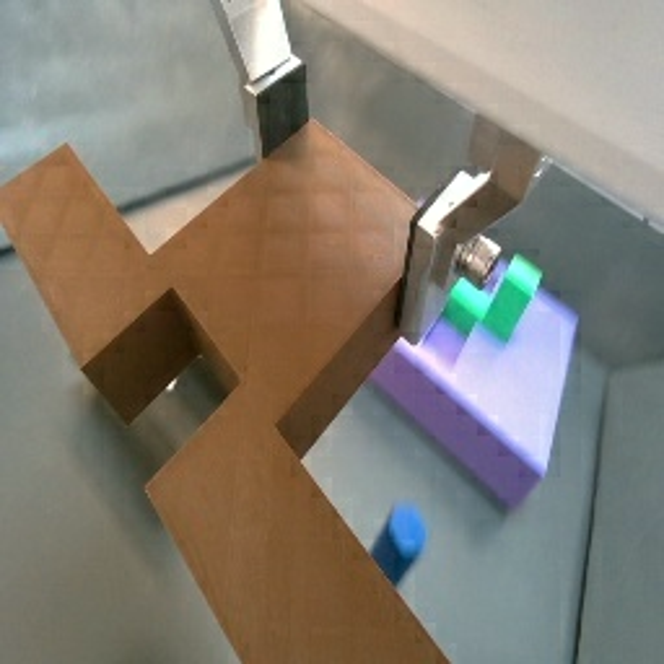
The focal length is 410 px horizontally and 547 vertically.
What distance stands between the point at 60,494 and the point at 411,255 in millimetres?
280

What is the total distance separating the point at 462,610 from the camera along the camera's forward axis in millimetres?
309

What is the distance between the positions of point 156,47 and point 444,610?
1.841ft

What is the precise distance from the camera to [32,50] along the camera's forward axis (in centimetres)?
40.5

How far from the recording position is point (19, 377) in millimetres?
316

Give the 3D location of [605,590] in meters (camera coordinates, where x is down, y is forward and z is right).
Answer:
(0.161, 0.332, 0.233)

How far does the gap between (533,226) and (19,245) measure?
1.946 feet

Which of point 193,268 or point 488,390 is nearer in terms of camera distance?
point 193,268

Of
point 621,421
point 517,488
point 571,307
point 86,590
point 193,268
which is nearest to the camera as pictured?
point 193,268

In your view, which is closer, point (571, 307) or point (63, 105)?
point (63, 105)

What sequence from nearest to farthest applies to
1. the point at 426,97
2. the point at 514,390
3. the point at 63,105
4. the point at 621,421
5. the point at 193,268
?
the point at 193,268 < the point at 514,390 < the point at 63,105 < the point at 621,421 < the point at 426,97

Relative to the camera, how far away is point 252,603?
89mm

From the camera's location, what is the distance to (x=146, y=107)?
48.7cm

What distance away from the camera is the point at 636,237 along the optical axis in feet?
1.663

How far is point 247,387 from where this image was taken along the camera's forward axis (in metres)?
0.111

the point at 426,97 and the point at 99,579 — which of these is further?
the point at 426,97

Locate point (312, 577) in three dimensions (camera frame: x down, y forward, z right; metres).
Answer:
(0.041, 0.090, -0.003)

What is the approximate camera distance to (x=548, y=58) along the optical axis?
2.32 inches

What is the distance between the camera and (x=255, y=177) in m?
0.148

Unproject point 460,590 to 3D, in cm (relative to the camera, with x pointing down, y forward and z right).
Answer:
(15.4, 31.8, 10.7)

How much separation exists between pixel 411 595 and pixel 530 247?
426 millimetres

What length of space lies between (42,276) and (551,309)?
52.3cm

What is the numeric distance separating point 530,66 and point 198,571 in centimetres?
9.8
